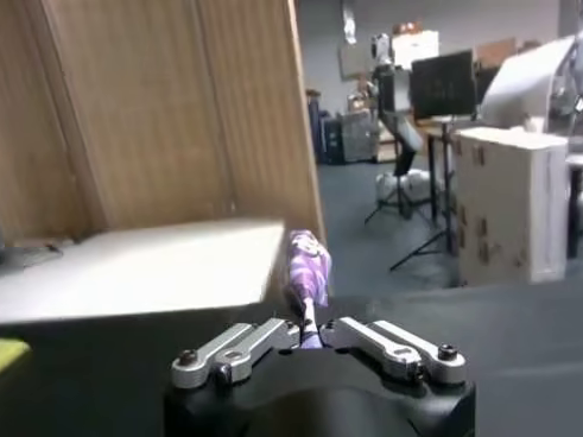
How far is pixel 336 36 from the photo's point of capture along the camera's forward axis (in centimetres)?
722.3

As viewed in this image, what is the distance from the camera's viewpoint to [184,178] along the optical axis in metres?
1.494

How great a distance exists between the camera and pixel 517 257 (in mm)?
1429

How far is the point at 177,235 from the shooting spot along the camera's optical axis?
120.6 cm

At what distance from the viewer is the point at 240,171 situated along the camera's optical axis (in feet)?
4.681

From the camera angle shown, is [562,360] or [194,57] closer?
[562,360]

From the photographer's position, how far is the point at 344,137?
653.6 cm

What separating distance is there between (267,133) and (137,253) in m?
0.521

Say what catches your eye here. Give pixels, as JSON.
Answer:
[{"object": "T-shirt", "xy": [305, 272]}]

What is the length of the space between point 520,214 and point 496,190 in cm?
18.7

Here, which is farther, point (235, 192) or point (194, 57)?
point (235, 192)

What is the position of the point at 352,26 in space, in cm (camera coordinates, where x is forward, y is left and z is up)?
(713.1, -110.6, 350.5)

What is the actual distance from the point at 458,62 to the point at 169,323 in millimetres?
2009

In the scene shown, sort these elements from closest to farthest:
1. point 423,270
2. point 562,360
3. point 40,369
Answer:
point 562,360, point 40,369, point 423,270

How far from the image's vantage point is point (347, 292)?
7.925 ft

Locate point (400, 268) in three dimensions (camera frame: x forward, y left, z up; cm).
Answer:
(260.7, -72.8, -33.7)

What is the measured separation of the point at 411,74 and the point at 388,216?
1689mm

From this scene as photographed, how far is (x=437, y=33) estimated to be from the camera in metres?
7.122
